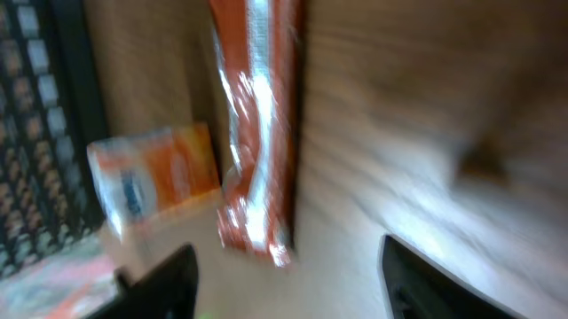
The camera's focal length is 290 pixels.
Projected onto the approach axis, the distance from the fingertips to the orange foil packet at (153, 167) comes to 3in.
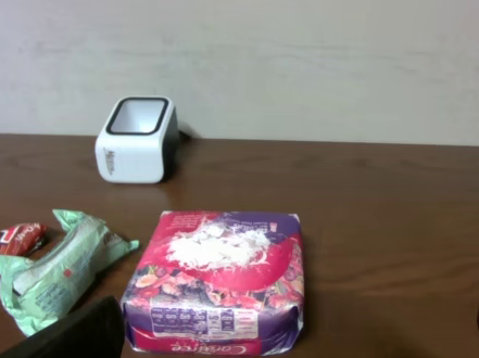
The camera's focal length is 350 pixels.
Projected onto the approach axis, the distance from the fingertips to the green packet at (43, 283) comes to 6in.
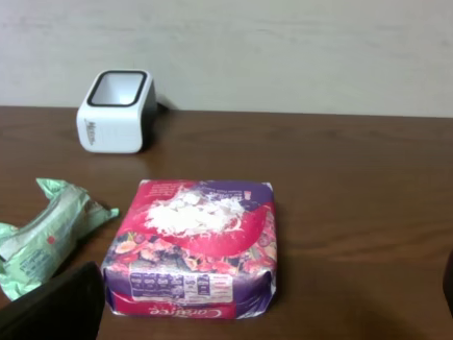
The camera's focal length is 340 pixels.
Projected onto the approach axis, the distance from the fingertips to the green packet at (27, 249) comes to 6in.
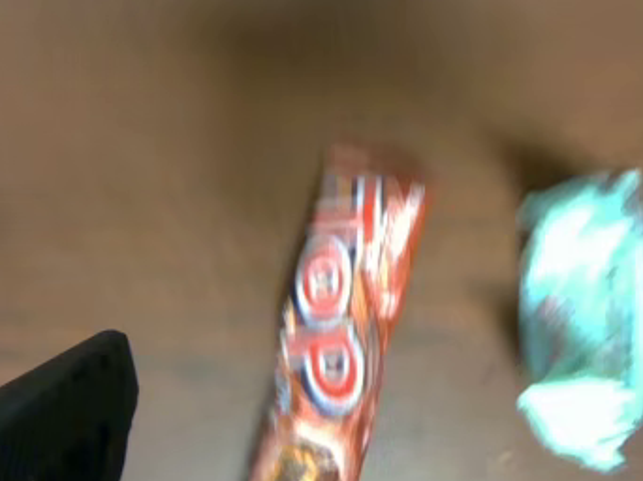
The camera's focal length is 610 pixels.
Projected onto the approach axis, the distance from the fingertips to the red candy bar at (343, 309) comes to 5in.
